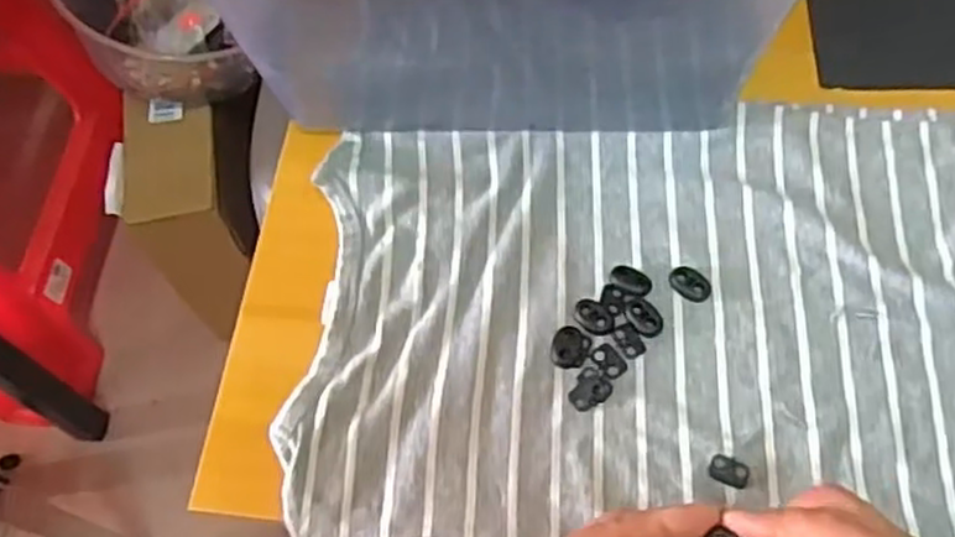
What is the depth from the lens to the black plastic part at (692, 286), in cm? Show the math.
Edges: (672, 269), (707, 298)
Physical size parallel to the image plane ≈ 2.3 cm
Size in pixels = √((707 − 672)² + (298 − 269)²) = 45 px
Focal length ≈ 920 px
Distance = focal length × physical size ÷ size in pixels = 920 × 2.3 ÷ 45 = 47.0 cm
